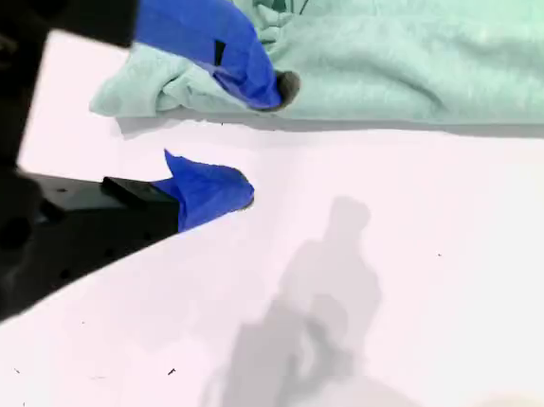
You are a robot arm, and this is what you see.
Please compare pixel x=529, y=337 and the bunched tshirt at x=413, y=59 and say which is nearer to the camera. Answer: Pixel x=529, y=337
the depth at pixel x=373, y=309? Answer: 146 mm
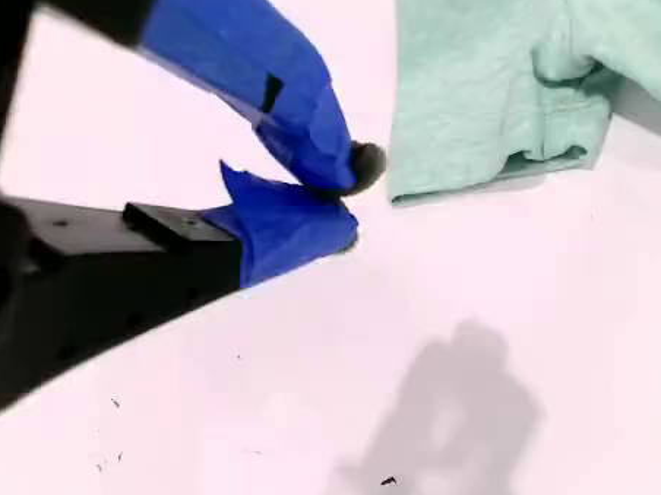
Please compare pixel x=78, y=108 and pixel x=269, y=444 and say which is nearer to the camera. Answer: Pixel x=269, y=444
the depth at pixel x=315, y=367? Answer: 205 mm
